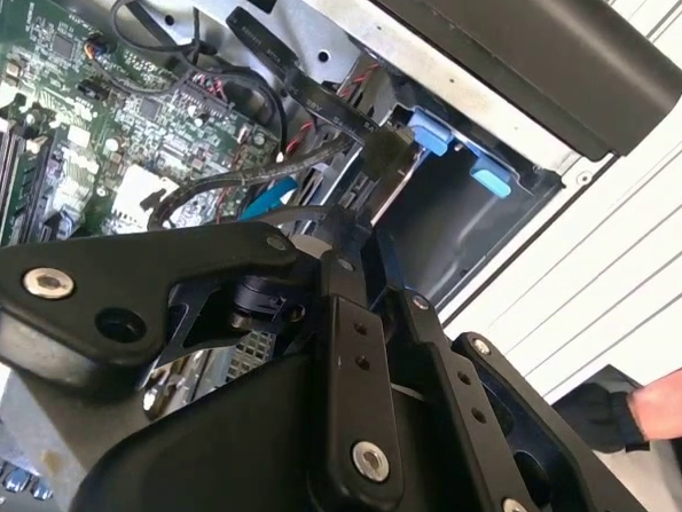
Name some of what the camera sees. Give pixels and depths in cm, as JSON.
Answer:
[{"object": "plug", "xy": [383, 151], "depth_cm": 12.4}]

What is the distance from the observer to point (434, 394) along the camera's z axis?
9.3 centimetres

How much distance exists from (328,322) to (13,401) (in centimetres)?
5.3

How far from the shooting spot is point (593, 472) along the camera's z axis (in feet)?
0.29

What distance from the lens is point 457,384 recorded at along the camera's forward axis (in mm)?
93

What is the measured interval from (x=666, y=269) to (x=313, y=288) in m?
0.38

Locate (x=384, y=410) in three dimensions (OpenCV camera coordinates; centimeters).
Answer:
(0.7, 2.6, 7.7)

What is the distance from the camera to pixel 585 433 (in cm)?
65.2

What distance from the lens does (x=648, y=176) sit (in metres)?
0.33

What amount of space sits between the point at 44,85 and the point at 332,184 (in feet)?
0.77

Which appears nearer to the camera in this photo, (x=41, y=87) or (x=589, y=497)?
(x=589, y=497)

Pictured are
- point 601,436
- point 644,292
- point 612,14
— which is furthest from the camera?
point 601,436

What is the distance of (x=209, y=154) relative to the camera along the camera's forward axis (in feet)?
1.05

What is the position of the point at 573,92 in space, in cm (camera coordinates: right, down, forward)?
(7.5, -5.3, 14.6)

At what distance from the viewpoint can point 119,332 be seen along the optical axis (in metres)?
0.07

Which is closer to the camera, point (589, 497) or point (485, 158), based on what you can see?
point (589, 497)

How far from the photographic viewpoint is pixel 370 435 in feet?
0.23

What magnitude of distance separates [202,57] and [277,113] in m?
0.06
